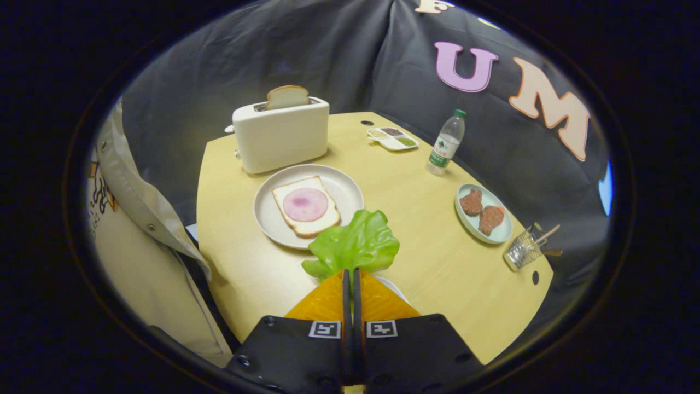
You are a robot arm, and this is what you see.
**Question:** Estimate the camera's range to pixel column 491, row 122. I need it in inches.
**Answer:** 16.5 in

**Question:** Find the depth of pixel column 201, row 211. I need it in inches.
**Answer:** 11.3 in

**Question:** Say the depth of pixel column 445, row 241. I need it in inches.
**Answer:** 12.9 in

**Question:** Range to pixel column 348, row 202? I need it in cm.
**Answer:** 34.6 cm

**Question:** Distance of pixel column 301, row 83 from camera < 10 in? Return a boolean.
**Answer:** False

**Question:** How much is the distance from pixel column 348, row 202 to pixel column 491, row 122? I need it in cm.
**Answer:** 58.9 cm

